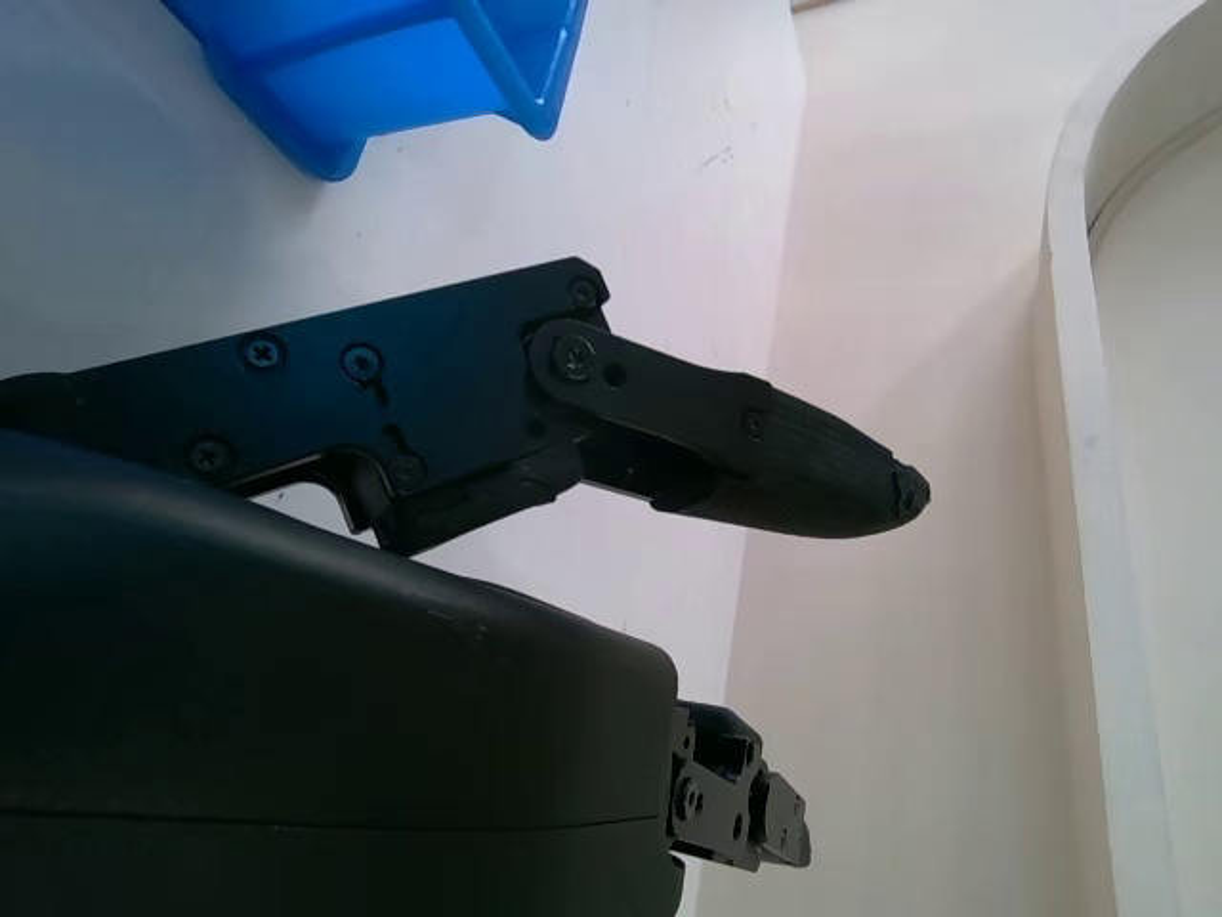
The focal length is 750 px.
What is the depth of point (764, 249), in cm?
58.3
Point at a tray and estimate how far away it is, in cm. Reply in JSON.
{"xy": [382, 65], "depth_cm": 16.3}
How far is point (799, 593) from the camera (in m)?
0.735
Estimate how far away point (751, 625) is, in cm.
74.2
